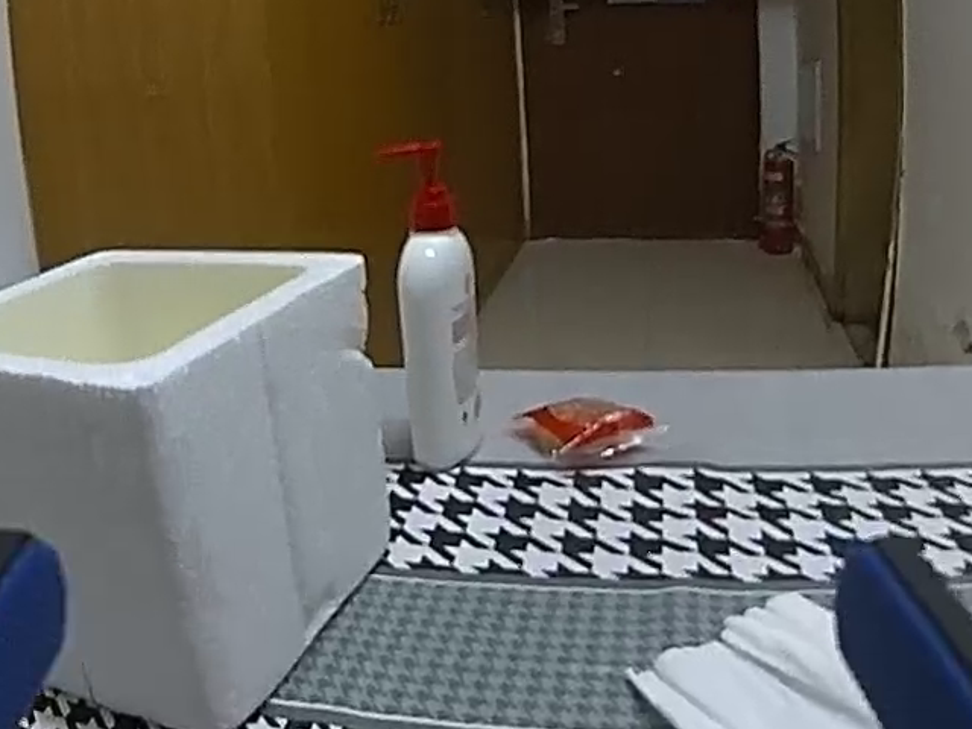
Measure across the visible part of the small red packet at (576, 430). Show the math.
Real span ≈ 8.4 cm
Edges: (526, 437), (655, 421)
Span in the image = √((655 − 526)² + (437 − 421)²) = 130 px
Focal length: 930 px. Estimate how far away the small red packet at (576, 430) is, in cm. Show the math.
Depth = focal length × real span / span in the image = 930 × 8.4 / 130 = 60.1 cm
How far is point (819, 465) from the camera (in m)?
0.537
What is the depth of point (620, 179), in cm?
408.7
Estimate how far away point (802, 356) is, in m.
2.695
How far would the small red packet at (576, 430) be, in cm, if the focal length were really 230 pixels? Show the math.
Depth = focal length × real span / span in the image = 230 × 8.4 / 130 = 14.9 cm
